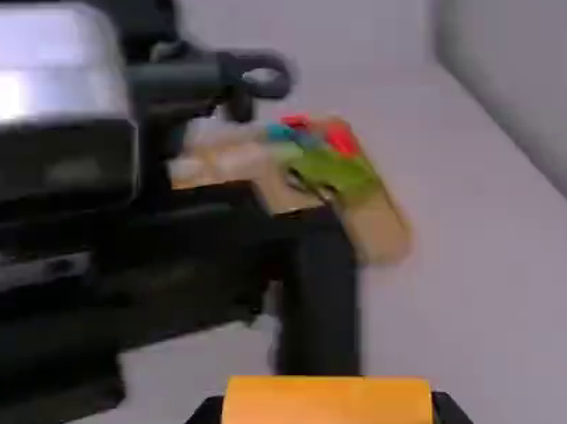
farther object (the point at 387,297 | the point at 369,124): The point at 369,124.
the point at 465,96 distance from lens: 0.736 m.
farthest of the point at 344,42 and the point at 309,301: The point at 344,42.
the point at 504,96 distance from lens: 0.684 m.
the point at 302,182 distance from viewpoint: 0.603 m.
